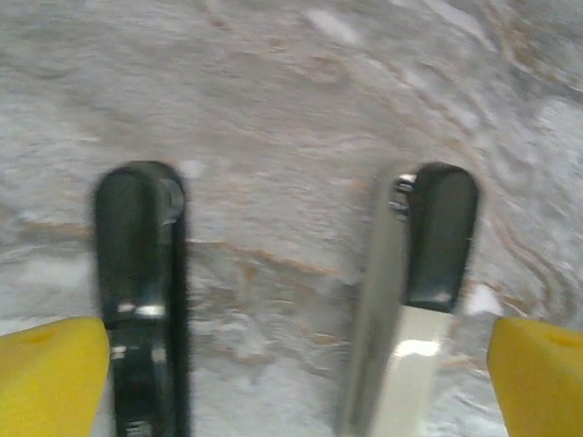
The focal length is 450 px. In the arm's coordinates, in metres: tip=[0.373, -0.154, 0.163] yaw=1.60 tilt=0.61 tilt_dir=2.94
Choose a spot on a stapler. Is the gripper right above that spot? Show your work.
Stapler: at (426, 211)
Spot straight below the gripper: (254, 281)
Error right in the image ≈ 0.072 m
Error up in the image ≈ 0.034 m
Image right, in the arm's axes = (cos(yaw), sin(yaw)) = (cos(1.60), sin(1.60)) = (-0.029, 1.000)
Image up, in the arm's axes = (-sin(yaw), cos(yaw)) = (-1.000, -0.029)
Move = error right · image right + error up · image up = 0.072 · (-0.029, 1.000) + 0.034 · (-1.000, -0.029) = (-0.036, 0.071) m
Target = tip + move = (0.373, -0.154) + (-0.036, 0.071) = (0.337, -0.083) m
Length of the move = √((-0.036)² + 0.071²) = 0.080 m
Lined up (within 0.02 m)? 0.080 ≥ 0.02, so no
